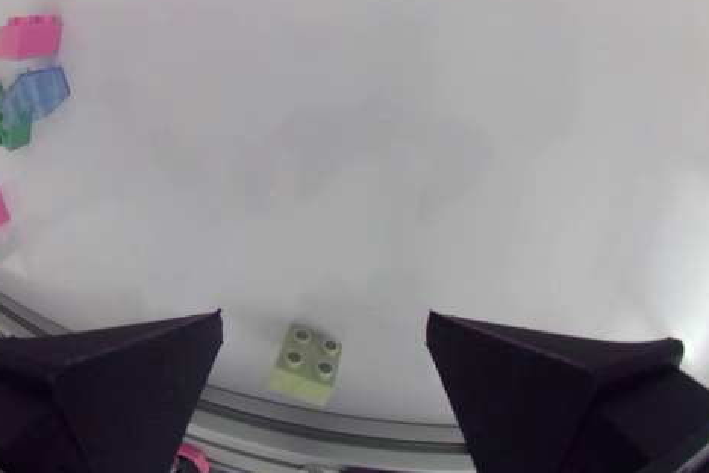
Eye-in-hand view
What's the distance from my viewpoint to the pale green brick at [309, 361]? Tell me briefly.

The pale green brick at [309, 361] sits about 16.5 cm away.

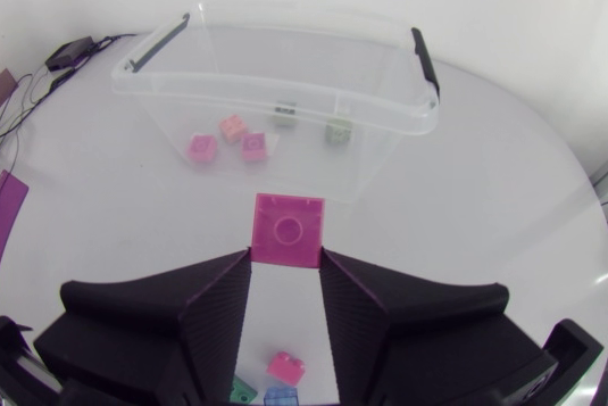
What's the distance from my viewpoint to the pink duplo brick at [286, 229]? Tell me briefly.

The pink duplo brick at [286, 229] sits about 11.0 cm away.

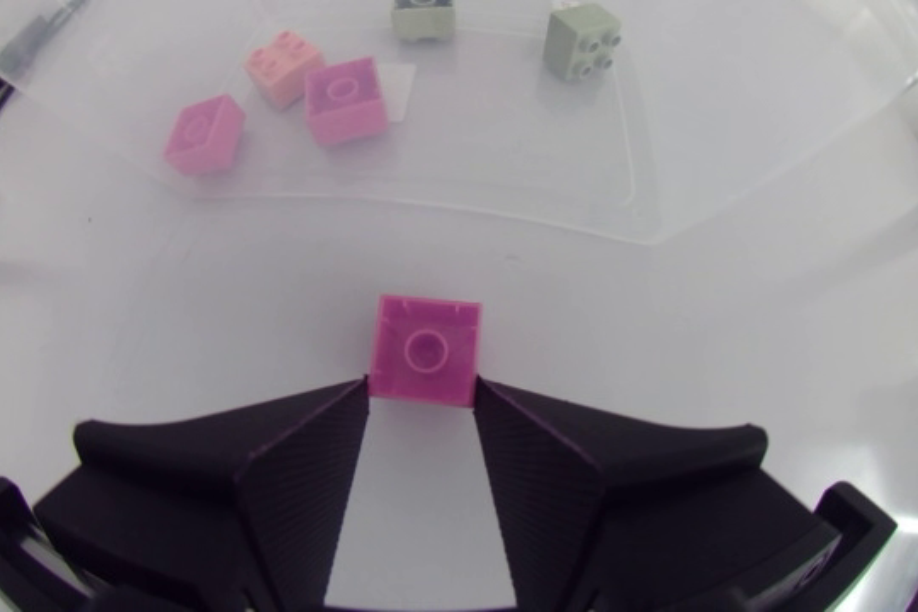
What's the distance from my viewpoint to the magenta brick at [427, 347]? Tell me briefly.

The magenta brick at [427, 347] sits about 11.0 cm away.

